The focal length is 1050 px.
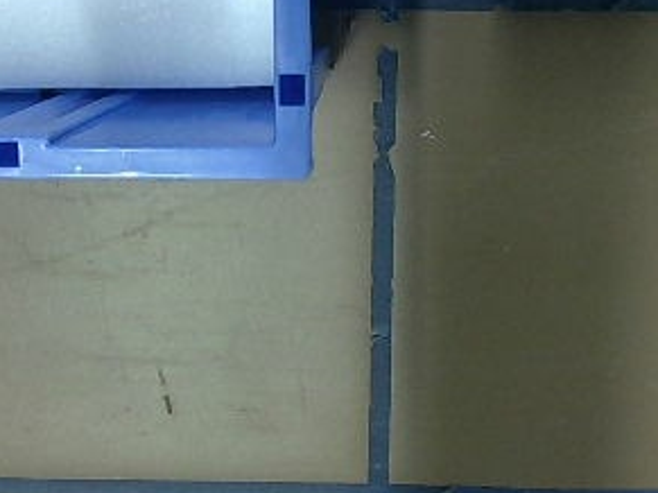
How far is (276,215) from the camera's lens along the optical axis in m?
0.48

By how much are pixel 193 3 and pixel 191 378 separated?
0.18m

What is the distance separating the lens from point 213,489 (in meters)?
0.52

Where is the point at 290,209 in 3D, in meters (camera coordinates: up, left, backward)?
(0.017, 0.018, -0.484)

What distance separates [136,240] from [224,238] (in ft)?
0.14

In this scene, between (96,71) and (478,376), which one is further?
(478,376)

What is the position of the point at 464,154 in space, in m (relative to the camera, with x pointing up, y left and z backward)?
(0.042, -0.062, -0.474)

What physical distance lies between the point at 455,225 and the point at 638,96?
0.10 metres

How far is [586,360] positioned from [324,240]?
13.6 cm

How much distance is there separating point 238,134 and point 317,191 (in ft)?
0.41

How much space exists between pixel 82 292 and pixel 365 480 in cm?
16.3

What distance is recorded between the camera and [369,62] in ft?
1.53

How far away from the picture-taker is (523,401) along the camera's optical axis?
1.644 feet

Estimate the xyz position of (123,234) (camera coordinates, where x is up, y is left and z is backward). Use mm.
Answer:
(6, 96, -491)

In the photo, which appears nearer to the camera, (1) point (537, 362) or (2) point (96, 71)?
(2) point (96, 71)

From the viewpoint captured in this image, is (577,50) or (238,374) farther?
(238,374)

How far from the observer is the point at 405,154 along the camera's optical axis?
47.5cm

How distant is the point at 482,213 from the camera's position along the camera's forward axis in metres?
0.48

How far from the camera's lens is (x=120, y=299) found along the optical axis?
49.9 centimetres

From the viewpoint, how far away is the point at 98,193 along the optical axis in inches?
19.18

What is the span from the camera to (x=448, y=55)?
463 mm
